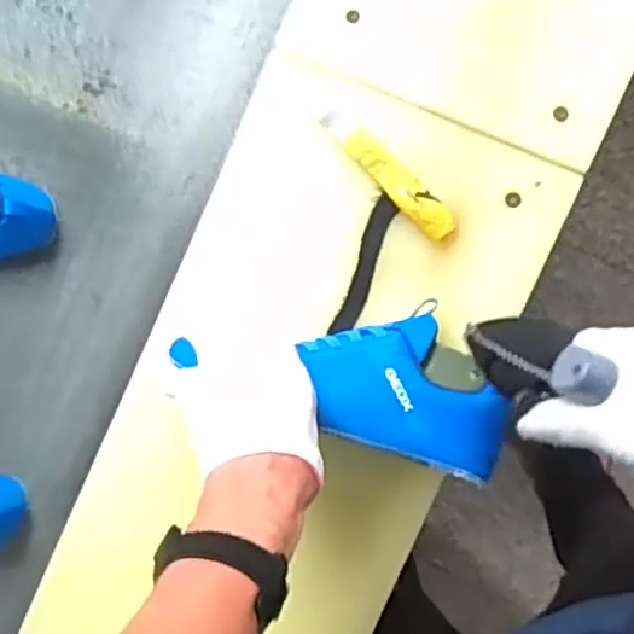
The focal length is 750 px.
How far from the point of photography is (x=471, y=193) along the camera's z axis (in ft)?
1.935

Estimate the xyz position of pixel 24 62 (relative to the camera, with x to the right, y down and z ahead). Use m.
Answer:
(-0.271, -0.237, 0.694)

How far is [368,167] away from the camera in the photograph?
0.588m

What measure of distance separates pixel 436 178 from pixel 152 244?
10.30 inches

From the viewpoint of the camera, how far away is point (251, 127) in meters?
0.600

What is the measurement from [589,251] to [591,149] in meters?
0.755

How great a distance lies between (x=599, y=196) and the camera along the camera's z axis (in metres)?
1.280

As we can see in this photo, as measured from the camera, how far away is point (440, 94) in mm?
594

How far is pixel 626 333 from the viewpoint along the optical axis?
450 millimetres

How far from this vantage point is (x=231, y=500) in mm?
427

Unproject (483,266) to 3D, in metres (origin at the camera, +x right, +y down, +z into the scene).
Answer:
(0.130, -0.040, 0.583)

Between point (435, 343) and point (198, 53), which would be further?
point (198, 53)

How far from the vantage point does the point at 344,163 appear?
1.949 ft

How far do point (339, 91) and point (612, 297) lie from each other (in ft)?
2.793

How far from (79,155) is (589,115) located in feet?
1.465

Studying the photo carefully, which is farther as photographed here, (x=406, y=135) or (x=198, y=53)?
(x=198, y=53)

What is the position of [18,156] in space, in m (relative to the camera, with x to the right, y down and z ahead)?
(-0.277, -0.150, 0.699)

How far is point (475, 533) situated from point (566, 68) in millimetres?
926

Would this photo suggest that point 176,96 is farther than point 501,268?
Yes

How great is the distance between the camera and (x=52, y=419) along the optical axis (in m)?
0.700

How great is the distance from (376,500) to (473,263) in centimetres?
21.8
